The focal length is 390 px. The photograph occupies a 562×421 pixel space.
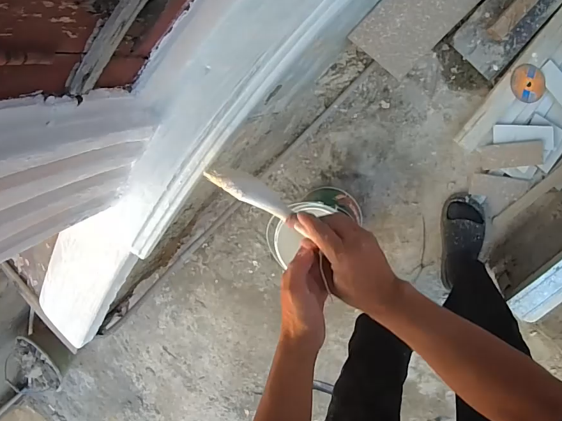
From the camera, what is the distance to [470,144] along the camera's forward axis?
0.846m

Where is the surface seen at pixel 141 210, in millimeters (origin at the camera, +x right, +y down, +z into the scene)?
(-205, -1, 551)

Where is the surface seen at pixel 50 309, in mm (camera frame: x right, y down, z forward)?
(-532, 216, 763)

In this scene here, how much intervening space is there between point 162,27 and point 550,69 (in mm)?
848

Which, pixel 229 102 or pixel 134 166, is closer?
pixel 229 102

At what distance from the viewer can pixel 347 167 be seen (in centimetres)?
96.6

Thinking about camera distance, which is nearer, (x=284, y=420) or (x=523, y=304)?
(x=284, y=420)

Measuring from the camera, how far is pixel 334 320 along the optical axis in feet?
3.670

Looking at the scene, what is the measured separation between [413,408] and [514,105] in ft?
3.309

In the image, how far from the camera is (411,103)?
2.886 ft

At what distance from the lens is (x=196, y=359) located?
1.317 meters

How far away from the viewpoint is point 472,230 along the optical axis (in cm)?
88.2

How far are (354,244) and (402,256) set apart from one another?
2.135 ft

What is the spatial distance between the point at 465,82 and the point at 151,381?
60.46 inches

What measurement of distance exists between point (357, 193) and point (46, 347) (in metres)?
1.520

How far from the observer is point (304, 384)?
15.33 inches

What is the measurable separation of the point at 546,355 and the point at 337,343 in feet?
2.190

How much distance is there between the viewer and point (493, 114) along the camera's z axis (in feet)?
2.624

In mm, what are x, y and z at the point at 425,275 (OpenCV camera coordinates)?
(386, 174, 995)

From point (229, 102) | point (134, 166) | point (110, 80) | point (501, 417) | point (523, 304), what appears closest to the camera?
point (501, 417)

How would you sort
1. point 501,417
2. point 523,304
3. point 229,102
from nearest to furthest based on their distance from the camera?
point 501,417 < point 229,102 < point 523,304

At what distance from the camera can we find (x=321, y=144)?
0.971m
